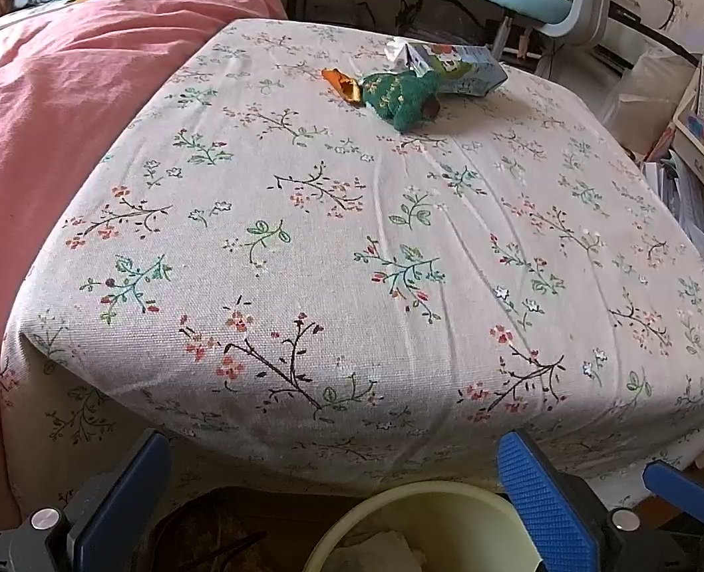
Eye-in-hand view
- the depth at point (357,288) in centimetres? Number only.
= 18.4
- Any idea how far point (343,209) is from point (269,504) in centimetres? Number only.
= 35.7
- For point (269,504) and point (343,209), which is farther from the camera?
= point (269,504)
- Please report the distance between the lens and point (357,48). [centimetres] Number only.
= 41.5
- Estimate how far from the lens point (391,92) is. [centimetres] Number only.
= 29.3
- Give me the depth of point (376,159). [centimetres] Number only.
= 26.2
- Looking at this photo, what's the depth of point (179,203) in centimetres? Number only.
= 20.2
